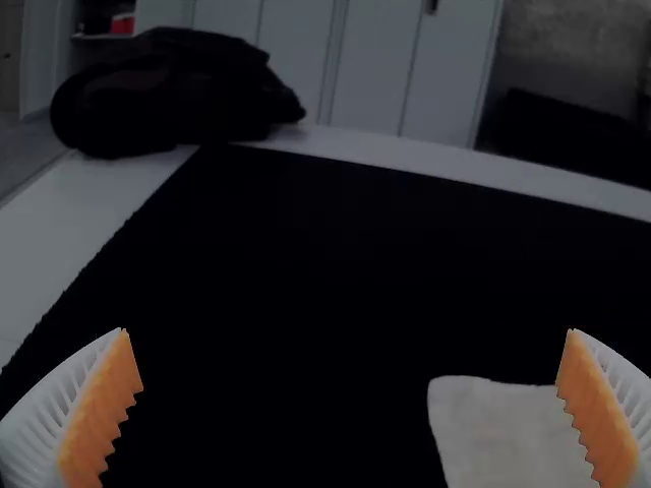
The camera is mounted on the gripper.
[request] Is the point at (521, 49) in excess of 2m from the lens?
[reply] Yes.
[request] Please tell me whether the point at (426, 65) or the point at (231, 144) is farther from the camera.
[reply] point at (426, 65)
[request] How far back from the lens is the point at (365, 75)? Answer in metres.
[reply] 3.45
[request] Find the distance between the point at (17, 88) and the camera. Answer in metres.
[reply] 3.30
[request] Length of the straight line joining the point at (426, 65) and the point at (365, 75)? Answer in metres.
[reply] 0.40
[request] What's the depth to the point at (327, 32)? Answer in metres.
[reply] 3.32
